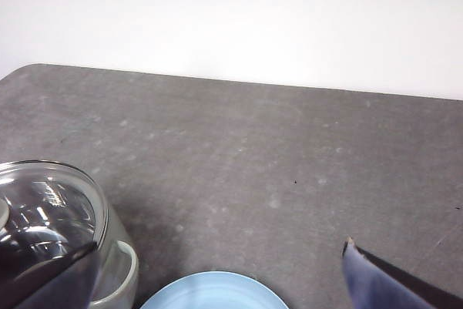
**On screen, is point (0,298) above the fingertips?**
no

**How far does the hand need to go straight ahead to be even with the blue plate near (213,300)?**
0.225 m

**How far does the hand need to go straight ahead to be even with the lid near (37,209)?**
0.283 m

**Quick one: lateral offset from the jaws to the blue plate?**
left 0.010 m

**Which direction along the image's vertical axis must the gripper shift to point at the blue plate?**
down

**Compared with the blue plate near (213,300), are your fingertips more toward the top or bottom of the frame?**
top

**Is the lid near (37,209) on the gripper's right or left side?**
left

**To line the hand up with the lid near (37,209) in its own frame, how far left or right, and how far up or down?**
left 0.232 m, down 0.117 m

